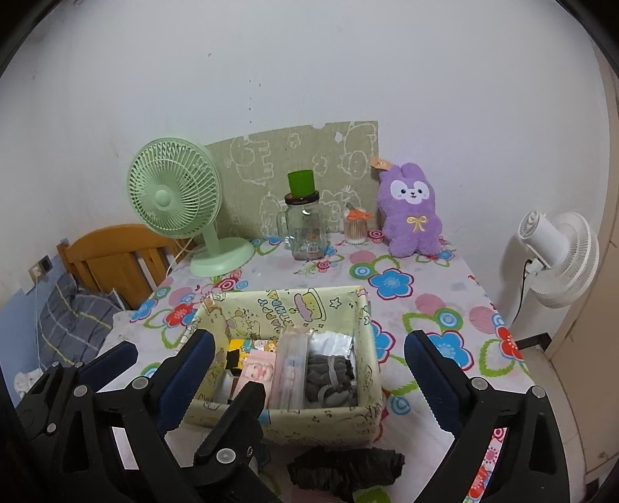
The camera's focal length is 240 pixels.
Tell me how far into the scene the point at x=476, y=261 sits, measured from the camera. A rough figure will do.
About 63 centimeters
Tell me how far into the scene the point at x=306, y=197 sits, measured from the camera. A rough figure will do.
About 46 centimeters
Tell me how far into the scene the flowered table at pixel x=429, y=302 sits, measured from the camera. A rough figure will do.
About 36 centimeters
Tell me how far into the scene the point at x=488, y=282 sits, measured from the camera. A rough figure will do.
About 66 centimeters
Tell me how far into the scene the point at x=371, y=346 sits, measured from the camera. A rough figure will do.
About 19 centimeters
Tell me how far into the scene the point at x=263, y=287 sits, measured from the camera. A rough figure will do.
About 46 centimeters
